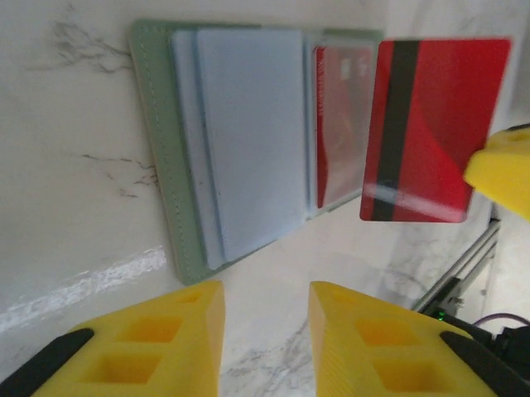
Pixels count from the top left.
Q1. gripper has to go right for the card holder @ (157, 132)?
[A] No
[B] Yes
A1. [A]

Q2. The card holder @ (157, 132) is how far from the camera?
[A] 21.9 cm
[B] 73.2 cm
[C] 40.1 cm
[D] 12.0 cm
A2. [D]

Q3. In the hand cam, gripper up or down to aim squarely at the card holder @ (157, 132)?
[A] down
[B] up
A3. [B]

